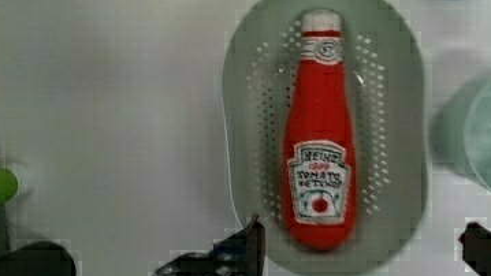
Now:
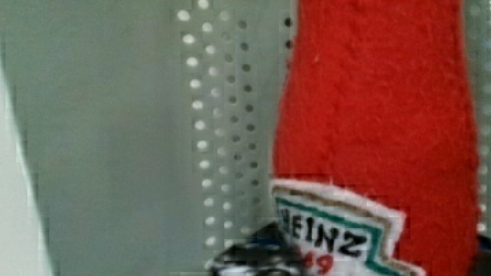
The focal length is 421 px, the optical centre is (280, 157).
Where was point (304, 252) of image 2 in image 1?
moved
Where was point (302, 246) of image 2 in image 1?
moved
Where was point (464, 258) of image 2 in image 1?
moved
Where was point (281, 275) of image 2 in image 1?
on the gripper
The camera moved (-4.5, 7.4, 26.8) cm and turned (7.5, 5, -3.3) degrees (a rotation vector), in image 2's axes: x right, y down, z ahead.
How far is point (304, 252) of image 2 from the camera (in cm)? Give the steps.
Match in image 1: it moved, so can't triangulate
Depth ≈ 12.7 cm
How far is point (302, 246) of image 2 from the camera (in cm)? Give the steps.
Match in image 1: it moved, so can't triangulate
Depth ≈ 12.7 cm
